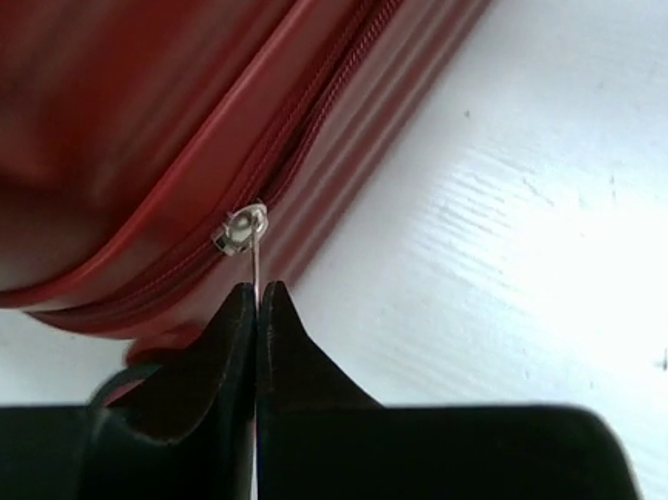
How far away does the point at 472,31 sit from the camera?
27.6cm

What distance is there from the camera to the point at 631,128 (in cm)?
25.7

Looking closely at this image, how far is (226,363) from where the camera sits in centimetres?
9.4

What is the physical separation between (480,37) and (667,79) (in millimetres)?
78

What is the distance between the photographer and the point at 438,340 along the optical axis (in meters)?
0.25

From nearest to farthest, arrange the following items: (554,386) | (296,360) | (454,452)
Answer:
(454,452) → (296,360) → (554,386)

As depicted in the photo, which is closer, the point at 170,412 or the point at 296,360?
the point at 170,412

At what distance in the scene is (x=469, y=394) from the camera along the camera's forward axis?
243 mm

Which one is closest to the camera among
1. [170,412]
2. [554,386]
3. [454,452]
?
[454,452]

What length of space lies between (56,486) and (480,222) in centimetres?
23.9

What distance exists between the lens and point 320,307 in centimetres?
25.8

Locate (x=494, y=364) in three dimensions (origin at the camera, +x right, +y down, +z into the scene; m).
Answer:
(0.061, 0.044, 0.244)

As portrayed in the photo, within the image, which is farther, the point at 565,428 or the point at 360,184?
the point at 360,184

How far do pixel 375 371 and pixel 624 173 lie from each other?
0.13 metres

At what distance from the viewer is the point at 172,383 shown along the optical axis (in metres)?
0.09

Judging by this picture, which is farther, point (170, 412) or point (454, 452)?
point (170, 412)

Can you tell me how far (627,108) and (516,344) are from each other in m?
0.11

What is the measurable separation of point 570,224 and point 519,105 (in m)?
0.06

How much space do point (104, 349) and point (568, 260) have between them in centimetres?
19.8

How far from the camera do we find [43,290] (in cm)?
14.4

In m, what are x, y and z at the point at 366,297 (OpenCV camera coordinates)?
(0.013, 0.019, 0.257)

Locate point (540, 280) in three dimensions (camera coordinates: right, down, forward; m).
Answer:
(0.081, 0.011, 0.249)

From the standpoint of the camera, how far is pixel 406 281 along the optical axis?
25.6cm
